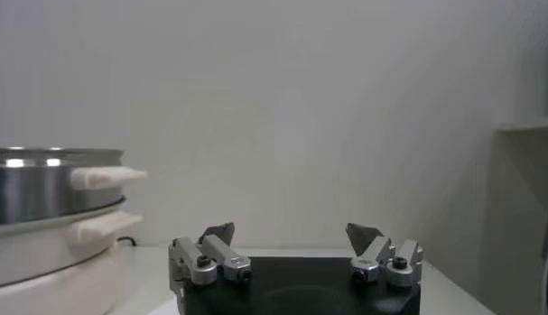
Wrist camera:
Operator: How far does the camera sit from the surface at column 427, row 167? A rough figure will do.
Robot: 0.68 metres
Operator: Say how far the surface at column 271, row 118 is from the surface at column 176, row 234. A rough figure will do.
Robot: 0.35 metres
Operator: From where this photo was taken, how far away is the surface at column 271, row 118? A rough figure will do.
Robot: 0.68 metres
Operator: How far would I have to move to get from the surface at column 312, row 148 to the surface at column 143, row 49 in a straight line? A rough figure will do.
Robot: 0.45 metres
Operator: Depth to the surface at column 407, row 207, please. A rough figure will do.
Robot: 0.68 metres
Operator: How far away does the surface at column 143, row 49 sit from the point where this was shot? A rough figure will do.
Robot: 0.68 metres
